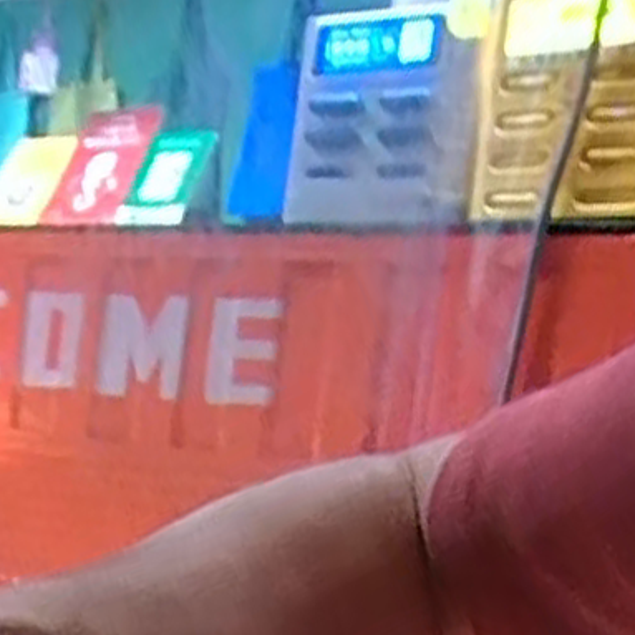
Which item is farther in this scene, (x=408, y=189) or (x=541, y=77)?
(x=408, y=189)

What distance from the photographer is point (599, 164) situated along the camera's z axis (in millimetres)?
1227

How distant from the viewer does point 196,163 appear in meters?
1.63

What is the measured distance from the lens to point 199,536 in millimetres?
311

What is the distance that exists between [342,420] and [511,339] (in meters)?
0.34

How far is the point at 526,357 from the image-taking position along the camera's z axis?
1178 millimetres

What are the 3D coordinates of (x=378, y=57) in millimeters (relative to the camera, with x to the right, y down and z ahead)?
(73, -304, 1411)

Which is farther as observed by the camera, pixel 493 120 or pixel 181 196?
pixel 181 196

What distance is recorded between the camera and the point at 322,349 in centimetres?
139.5

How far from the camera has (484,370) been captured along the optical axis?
112.6 cm

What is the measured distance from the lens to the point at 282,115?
2.83 metres

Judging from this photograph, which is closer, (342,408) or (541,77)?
(541,77)

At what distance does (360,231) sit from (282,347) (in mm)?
164

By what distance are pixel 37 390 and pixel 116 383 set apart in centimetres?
10.8

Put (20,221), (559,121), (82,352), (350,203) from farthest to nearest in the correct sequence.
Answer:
(20,221) > (82,352) > (350,203) > (559,121)

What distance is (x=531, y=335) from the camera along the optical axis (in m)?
1.18

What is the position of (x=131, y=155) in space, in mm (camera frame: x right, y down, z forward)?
(-268, -234, 1756)

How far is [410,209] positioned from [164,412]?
386 mm

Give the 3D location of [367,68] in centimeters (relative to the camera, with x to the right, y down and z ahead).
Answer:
(5.9, -29.1, 141.6)

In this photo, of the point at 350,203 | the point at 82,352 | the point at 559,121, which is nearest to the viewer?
the point at 559,121

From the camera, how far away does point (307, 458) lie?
1.44 metres

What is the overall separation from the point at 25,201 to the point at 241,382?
521 mm

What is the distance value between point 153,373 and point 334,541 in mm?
1171
